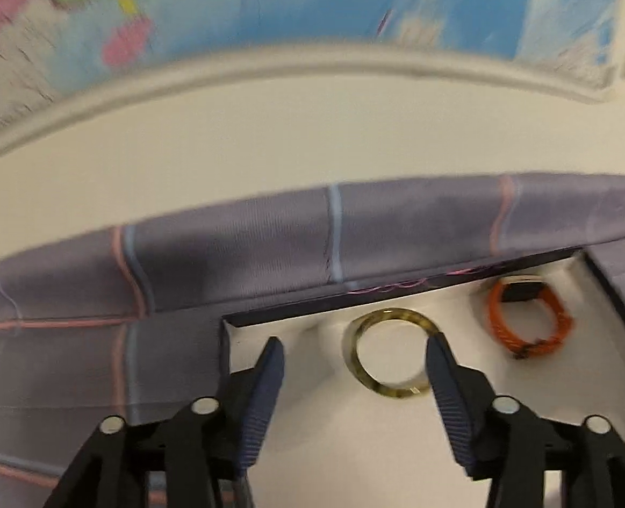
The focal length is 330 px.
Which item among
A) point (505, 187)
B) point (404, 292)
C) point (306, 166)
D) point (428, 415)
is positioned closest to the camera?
point (428, 415)

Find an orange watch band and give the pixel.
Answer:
(530, 320)

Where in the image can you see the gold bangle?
(388,353)

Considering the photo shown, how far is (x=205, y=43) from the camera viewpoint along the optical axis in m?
0.17

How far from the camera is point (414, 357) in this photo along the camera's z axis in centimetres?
19.6

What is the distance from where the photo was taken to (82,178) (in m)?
0.21

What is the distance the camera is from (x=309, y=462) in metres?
0.16

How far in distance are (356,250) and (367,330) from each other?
81 millimetres

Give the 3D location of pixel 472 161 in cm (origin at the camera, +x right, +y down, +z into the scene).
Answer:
(14.2, -8.6, 26.4)

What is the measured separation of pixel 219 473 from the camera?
68 mm

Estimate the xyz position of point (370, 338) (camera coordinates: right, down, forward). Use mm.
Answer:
(37, 55, 208)

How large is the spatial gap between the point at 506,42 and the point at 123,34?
0.27 metres

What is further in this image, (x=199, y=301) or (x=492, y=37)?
(x=199, y=301)

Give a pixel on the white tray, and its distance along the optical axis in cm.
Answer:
(299, 428), 17.0 cm

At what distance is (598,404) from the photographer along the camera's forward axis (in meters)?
0.15

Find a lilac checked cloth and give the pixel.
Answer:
(406,234)

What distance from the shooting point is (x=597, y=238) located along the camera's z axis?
319mm

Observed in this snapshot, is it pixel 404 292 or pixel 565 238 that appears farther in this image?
pixel 565 238

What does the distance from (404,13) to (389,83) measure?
0.05 m

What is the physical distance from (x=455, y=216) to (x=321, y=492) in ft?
0.79

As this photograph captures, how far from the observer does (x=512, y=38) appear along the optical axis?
18.1 centimetres
